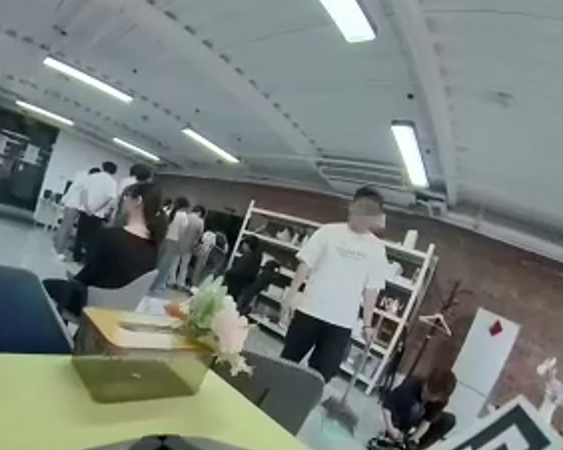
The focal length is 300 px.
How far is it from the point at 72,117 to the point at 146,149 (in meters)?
1.43

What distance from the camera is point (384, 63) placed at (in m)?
2.59

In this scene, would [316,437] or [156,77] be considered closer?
[316,437]

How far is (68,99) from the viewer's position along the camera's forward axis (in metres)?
4.25

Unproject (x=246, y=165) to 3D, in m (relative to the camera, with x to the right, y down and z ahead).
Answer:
(-0.584, -1.076, 5.575)

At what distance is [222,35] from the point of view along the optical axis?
106.79 inches

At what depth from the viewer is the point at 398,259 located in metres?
4.49

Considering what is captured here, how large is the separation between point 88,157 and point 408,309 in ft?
17.13

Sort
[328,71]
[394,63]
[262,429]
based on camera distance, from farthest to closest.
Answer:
[328,71]
[394,63]
[262,429]

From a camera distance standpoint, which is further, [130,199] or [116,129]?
[116,129]

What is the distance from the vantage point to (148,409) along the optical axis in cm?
35.3

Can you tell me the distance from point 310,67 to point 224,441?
10.338 feet

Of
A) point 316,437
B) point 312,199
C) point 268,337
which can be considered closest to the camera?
point 316,437

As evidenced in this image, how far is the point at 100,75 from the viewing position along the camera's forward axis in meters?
3.73

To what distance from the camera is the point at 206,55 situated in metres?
2.93

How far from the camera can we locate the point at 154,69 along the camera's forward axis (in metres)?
3.44

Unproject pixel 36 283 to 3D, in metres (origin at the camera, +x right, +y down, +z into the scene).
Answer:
(-0.555, 0.117, 0.534)

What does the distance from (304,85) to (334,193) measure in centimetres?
228.3

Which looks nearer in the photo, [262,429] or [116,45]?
[262,429]

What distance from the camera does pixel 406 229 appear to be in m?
4.67

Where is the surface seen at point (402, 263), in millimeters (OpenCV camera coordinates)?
(1690, 475, 4441)

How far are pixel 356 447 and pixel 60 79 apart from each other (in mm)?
6024

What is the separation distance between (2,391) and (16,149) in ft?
18.38
